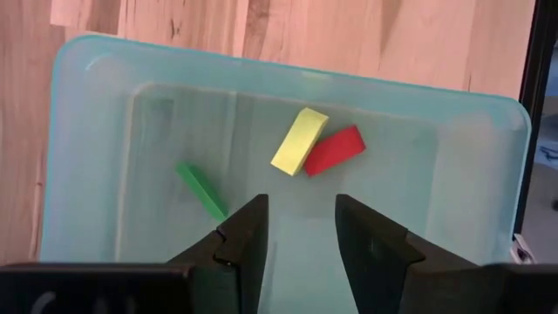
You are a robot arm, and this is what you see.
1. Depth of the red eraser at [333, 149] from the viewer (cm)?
Its depth is about 21.3 cm.
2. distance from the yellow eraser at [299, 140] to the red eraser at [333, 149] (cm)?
About 2.9 cm apart.
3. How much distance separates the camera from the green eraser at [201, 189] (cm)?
That's 19.1 cm.
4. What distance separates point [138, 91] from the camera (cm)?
Close to 20.2 cm.
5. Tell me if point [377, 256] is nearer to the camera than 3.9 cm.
No
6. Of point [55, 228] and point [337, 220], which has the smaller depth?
The nearer one is point [337, 220].
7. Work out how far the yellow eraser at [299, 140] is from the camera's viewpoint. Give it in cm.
Maybe 20.3 cm.
